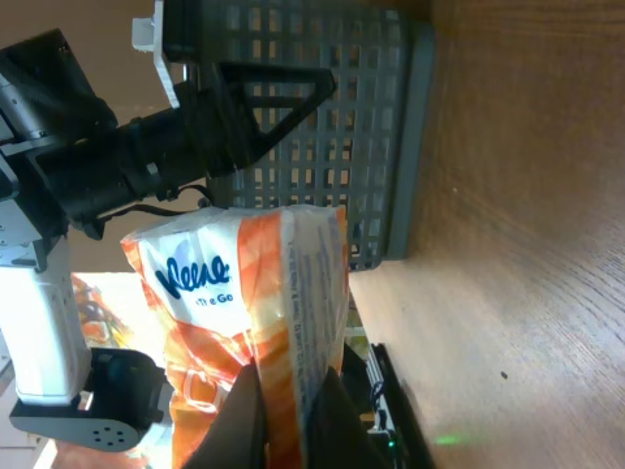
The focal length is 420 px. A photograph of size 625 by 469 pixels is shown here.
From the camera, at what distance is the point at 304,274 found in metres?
0.079

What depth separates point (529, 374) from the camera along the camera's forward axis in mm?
336

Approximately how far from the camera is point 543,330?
0.321 meters

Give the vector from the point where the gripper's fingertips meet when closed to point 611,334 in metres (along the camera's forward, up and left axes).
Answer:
(0.165, -0.025, -0.183)

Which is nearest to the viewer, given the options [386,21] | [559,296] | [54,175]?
[54,175]

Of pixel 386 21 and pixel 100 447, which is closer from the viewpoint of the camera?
pixel 100 447

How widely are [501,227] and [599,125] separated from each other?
0.404 feet

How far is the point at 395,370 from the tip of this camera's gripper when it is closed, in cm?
61.8

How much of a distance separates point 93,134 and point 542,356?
0.363 metres

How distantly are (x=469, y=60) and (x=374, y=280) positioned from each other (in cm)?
44.5

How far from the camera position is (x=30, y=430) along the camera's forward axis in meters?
0.413

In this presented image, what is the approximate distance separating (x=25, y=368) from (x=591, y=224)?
18.81 inches

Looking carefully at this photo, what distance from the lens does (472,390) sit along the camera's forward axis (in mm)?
428

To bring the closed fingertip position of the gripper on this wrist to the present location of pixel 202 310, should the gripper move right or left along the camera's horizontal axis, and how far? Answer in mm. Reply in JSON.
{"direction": "left", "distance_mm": 18}

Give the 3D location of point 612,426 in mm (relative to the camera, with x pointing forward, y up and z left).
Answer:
(259, -114, -177)

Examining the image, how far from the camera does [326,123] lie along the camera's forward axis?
0.518 m

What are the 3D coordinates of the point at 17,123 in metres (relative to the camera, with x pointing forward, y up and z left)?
(0.259, 0.072, 0.190)

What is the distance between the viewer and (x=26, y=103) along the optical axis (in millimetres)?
252

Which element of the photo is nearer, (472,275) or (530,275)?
(530,275)

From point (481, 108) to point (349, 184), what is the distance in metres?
0.192

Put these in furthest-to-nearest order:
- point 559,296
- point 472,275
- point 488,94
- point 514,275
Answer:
point 472,275, point 488,94, point 514,275, point 559,296

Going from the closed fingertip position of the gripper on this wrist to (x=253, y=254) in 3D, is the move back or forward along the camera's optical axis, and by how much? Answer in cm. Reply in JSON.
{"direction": "back", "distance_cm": 1.8}

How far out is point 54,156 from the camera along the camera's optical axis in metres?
0.281

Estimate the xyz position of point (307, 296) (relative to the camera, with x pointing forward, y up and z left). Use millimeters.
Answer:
(80, -12, 1)

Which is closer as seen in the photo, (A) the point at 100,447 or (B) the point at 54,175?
(B) the point at 54,175

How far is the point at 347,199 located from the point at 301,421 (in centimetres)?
49.8

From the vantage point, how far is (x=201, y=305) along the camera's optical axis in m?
0.090
